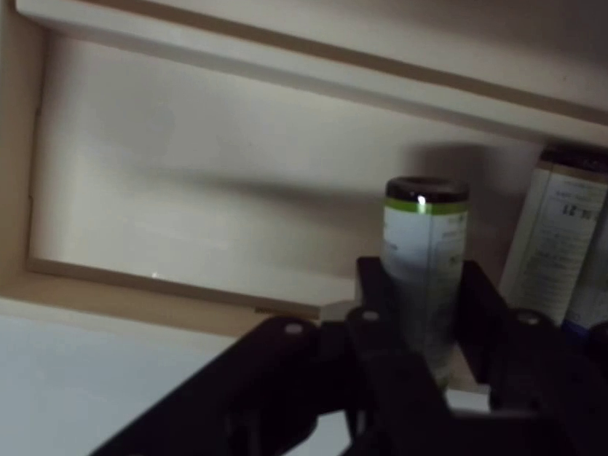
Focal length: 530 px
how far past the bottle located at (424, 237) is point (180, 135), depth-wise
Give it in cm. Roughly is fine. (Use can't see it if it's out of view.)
Estimated 4 centimetres.

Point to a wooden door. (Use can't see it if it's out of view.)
can't see it

